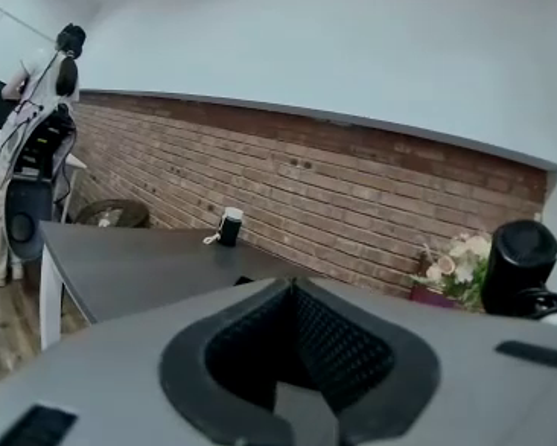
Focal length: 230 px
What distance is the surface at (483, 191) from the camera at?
around 740mm
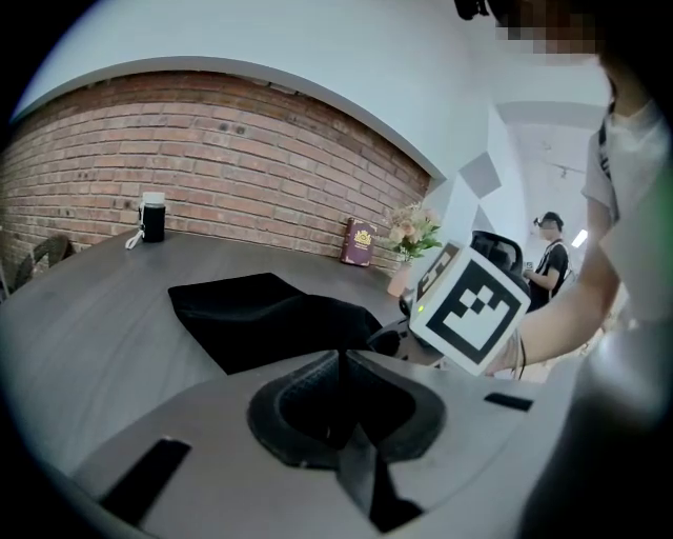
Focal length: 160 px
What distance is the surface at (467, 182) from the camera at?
around 774mm
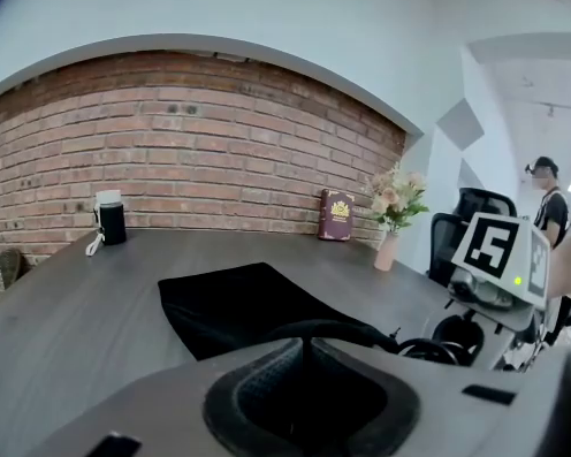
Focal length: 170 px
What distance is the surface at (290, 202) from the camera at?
around 755mm
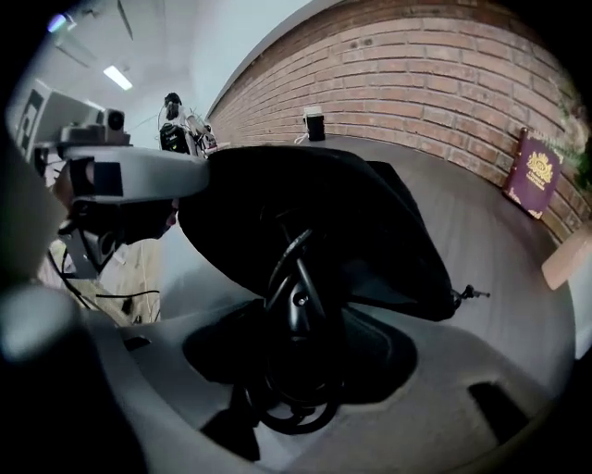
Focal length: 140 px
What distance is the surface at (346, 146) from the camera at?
around 454mm
